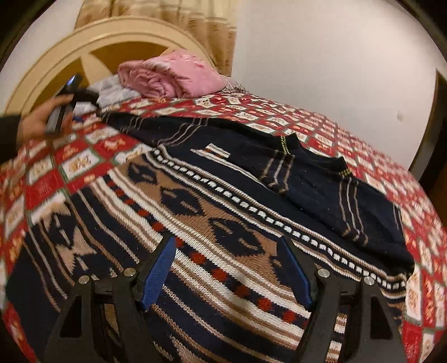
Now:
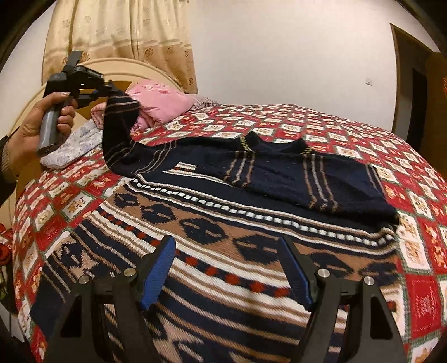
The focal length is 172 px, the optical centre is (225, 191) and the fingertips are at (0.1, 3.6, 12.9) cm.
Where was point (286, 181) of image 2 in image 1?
[321, 198]
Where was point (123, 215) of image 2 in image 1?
[135, 192]
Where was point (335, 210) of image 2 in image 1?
[365, 245]
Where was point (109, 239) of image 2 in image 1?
[113, 221]
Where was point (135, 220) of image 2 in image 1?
[151, 203]
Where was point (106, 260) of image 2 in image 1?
[106, 250]
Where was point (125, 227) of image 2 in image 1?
[136, 210]
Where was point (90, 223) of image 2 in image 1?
[92, 193]
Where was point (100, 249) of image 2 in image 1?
[101, 233]
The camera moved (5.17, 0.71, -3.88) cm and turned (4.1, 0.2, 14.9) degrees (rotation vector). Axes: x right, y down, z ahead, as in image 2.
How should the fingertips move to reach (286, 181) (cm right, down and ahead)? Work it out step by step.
Same point in image 1: (321, 198)
Lens distortion: too large to triangulate
Estimated depth ≈ 28.6 cm
Right of the camera ≈ 10.6 cm
Down from the camera ≈ -1.7 cm
Offset = (right, down, depth) - fingertips = (10.6, -1.7, 28.6) - (0.1, 3.6, 12.9) = (10.5, -5.3, 15.7) cm
Would closing now pinch that exact spot? no
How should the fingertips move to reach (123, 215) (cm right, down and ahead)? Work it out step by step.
Same point in image 1: (135, 192)
Lens distortion: too large to triangulate
Estimated depth ≈ 22.7 cm
Right of the camera ≈ -15.7 cm
Down from the camera ≈ 3.7 cm
Offset = (right, down, depth) - fingertips = (-15.7, 3.7, 22.7) - (0.1, 3.6, 12.9) = (-15.8, 0.1, 9.8) cm
Would closing now pinch that exact spot? no
